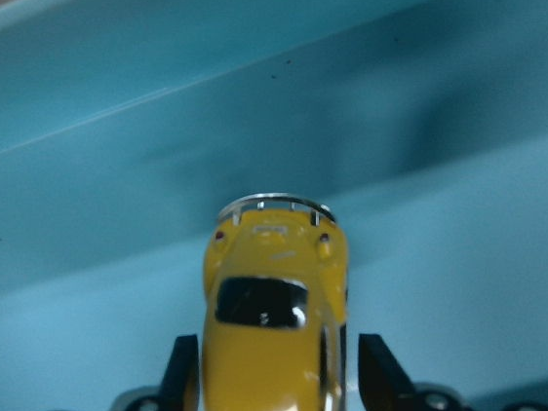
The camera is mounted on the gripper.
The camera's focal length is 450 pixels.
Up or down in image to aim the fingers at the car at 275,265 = Up.
